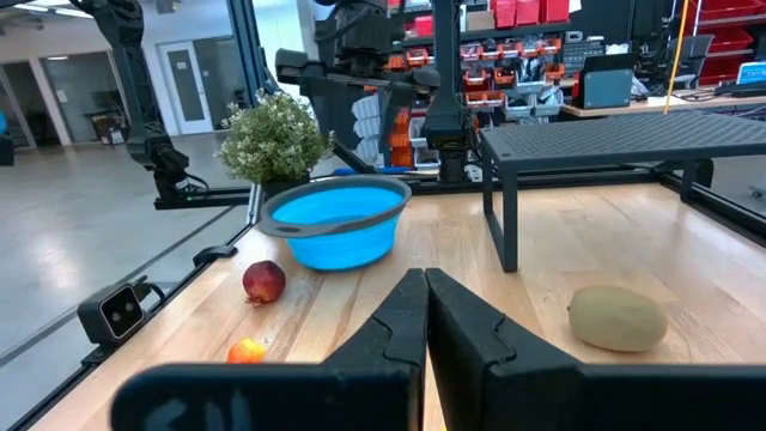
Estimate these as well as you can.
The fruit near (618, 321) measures 5 cm across.
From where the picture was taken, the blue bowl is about 44 cm away.
